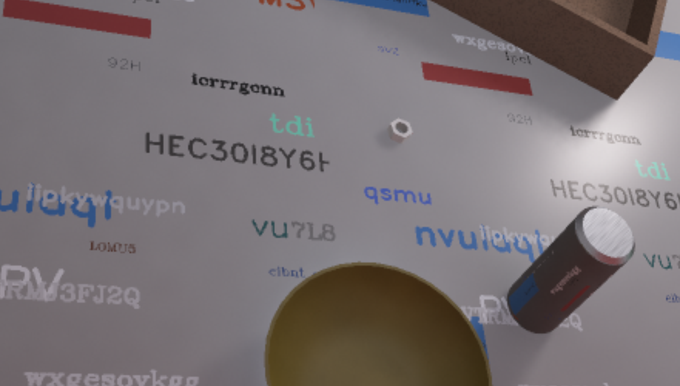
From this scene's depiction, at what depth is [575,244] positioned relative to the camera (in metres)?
0.793

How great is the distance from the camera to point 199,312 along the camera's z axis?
80.4cm

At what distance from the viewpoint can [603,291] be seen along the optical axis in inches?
36.96

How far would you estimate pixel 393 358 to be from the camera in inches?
32.62

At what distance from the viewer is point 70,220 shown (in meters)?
0.813

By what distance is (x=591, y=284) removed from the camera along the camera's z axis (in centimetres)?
81.2

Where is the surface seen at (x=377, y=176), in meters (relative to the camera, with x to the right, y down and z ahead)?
(0.033, -0.015, 0.928)

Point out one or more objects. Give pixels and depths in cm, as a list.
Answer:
- can (571, 269): 80.6 cm
- bowl (377, 369): 81.9 cm

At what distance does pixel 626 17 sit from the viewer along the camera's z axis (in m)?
1.164

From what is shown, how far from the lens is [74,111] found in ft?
2.843

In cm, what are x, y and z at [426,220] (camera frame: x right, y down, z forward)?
(7.7, 2.4, 91.9)
